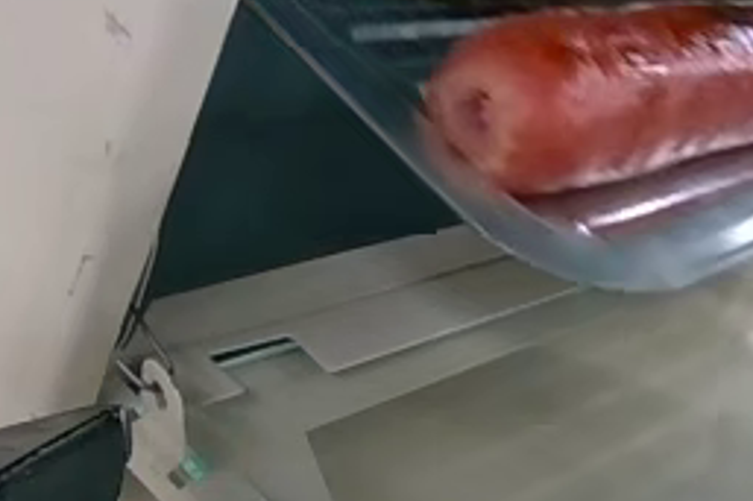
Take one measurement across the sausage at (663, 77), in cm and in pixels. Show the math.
True size ≈ 2.1 cm
Edges: (652, 8), (677, 158)
Apparent size = √((677 − 652)² + (158 − 8)²) = 152 px
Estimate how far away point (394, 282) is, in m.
0.191
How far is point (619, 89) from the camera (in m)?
0.139
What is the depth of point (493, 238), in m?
0.128
